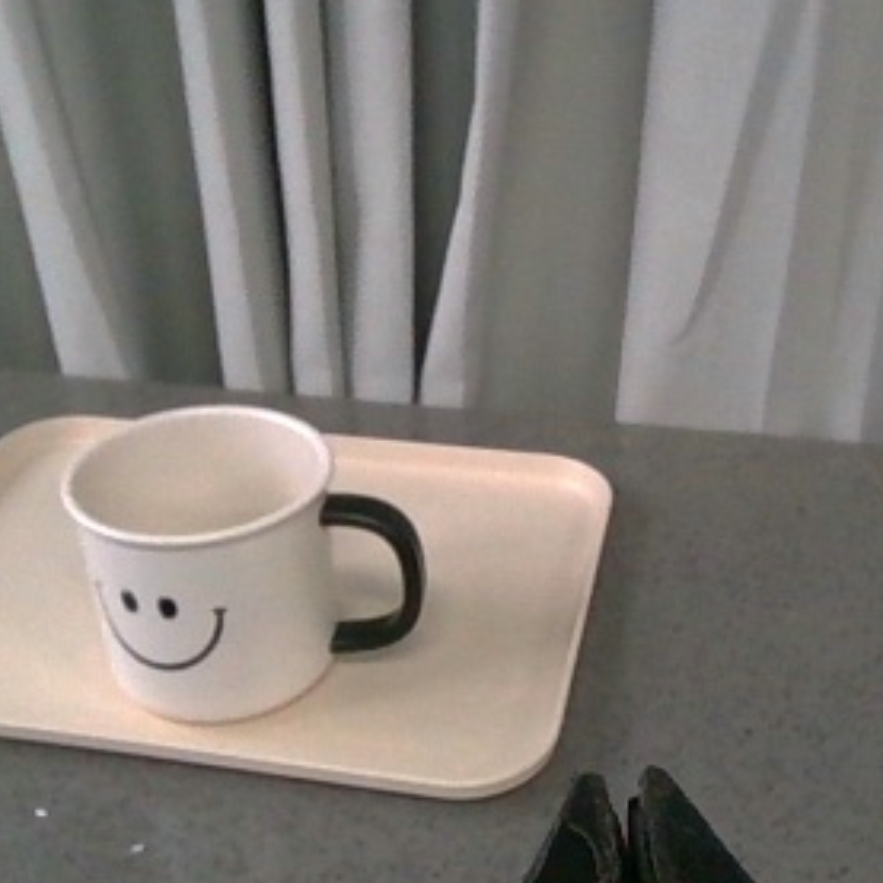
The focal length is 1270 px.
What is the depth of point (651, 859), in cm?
8.6
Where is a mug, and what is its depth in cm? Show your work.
Position in the image: (218, 607)
Opposite edges: (94, 596), (397, 510)
Size in pixels = √((397 - 94)² + (596 - 510)²) = 315 px
Real size ≈ 10.8 cm
Depth = focal length × real size / size in pixels = 1270 × 10.8 / 315 = 43.5 cm
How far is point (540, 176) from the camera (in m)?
0.619
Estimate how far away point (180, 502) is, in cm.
49.3
